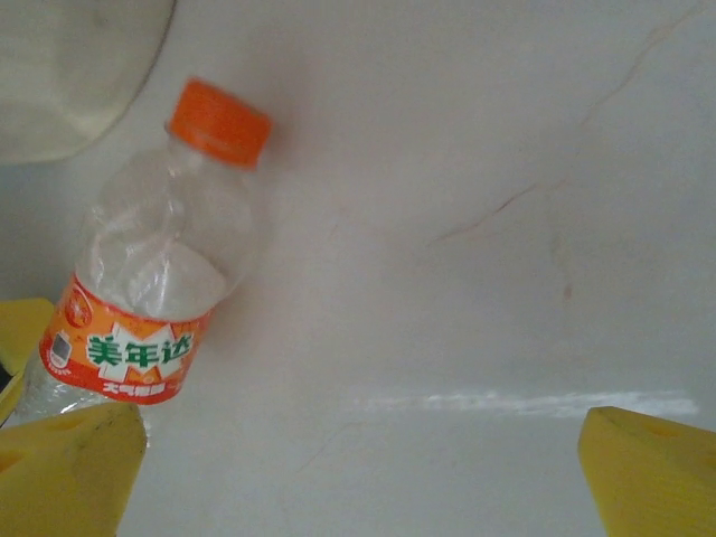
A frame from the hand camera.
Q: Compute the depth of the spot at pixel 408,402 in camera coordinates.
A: 16.7 cm.
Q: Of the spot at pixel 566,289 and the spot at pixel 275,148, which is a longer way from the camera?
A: The spot at pixel 275,148.
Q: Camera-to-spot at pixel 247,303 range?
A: 18.7 cm.
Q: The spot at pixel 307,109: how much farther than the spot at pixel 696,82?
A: 4.3 cm.
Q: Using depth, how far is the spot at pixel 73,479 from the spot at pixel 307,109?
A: 13.0 cm.
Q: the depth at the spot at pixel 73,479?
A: 7.3 cm.
